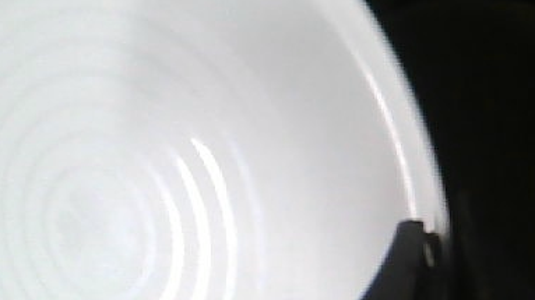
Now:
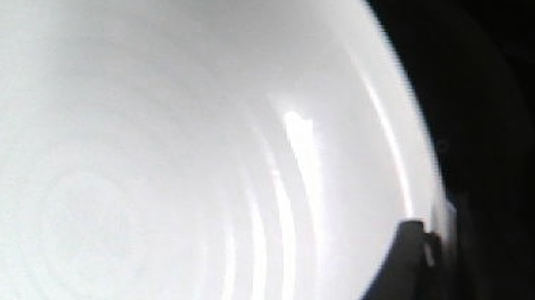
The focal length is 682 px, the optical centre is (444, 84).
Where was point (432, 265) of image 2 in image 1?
on the gripper
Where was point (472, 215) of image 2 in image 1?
on the gripper
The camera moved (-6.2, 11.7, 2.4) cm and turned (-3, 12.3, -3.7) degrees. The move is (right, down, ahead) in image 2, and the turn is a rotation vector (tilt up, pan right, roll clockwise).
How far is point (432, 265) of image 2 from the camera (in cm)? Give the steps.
Match in image 1: it moves with the camera, so can't triangulate
Depth ≈ 8.5 cm
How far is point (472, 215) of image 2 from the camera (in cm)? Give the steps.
Match in image 1: it moves with the camera, so can't triangulate
Depth ≈ 8.9 cm
